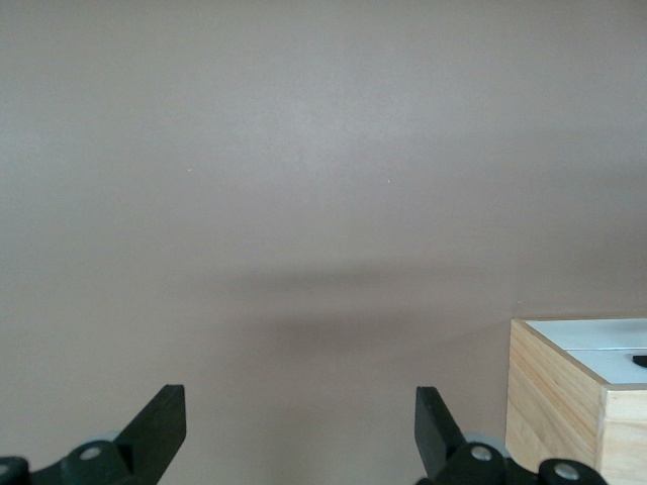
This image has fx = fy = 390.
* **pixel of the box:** (562, 394)
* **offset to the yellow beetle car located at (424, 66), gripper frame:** not visible
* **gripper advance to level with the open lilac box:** not in frame
